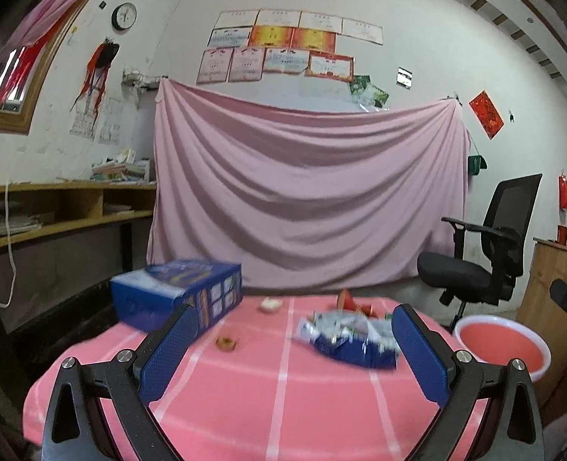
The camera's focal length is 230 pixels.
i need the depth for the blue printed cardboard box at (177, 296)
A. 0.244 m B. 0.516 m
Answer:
A
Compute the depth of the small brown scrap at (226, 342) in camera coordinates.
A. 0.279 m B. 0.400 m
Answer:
A
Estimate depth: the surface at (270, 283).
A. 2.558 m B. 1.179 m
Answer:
B
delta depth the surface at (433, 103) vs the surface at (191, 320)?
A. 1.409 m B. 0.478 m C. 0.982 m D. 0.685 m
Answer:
C
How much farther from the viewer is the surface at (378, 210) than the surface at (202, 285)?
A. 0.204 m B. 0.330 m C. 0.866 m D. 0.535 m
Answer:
C
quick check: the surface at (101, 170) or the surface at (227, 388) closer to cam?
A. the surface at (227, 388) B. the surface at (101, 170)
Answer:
A
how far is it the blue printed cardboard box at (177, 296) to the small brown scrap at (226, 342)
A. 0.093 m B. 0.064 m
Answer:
A
